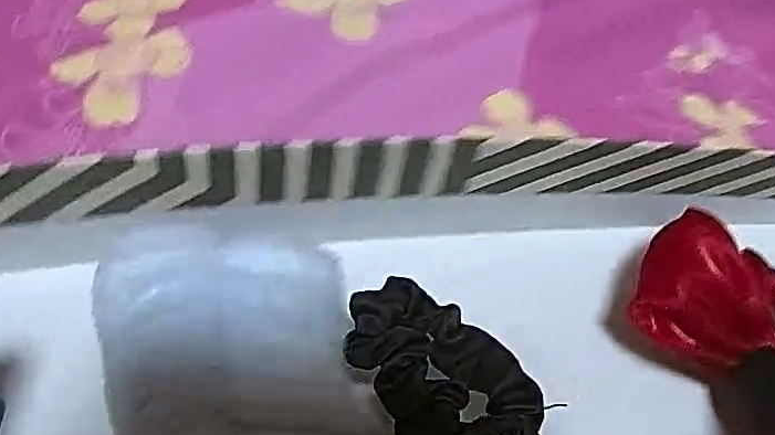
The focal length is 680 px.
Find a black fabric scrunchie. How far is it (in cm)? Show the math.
Location: (406, 339)
Opposite edges: (386, 410), (496, 340)
Size in the image = √((496 − 386)² + (410 − 340)²) = 130 px
Physical size ≈ 2.7 cm
Distance = focal length × physical size ÷ size in the image = 680 × 2.7 ÷ 130 = 14.1 cm
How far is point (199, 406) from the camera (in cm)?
10.5
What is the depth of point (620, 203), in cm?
18.6
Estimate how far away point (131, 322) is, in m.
0.104
